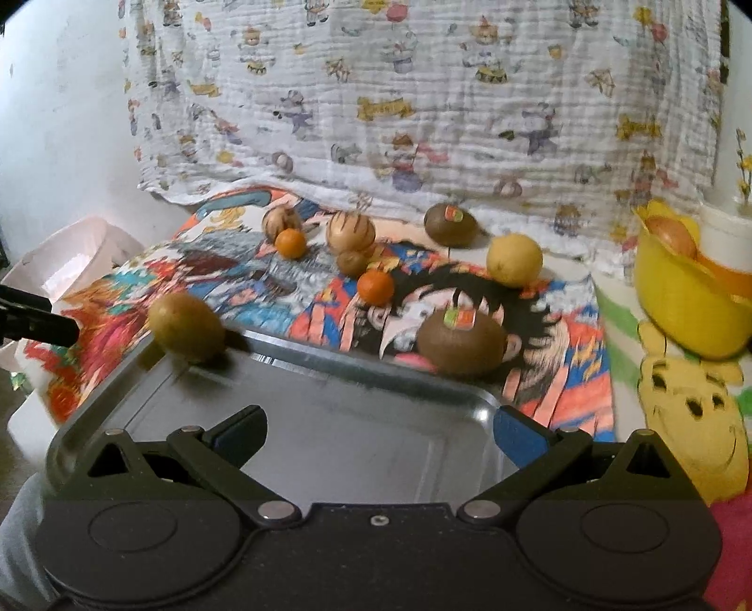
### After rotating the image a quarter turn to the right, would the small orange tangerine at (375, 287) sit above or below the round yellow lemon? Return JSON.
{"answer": "above"}

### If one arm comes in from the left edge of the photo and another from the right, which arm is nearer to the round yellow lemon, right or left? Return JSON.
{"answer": "right"}

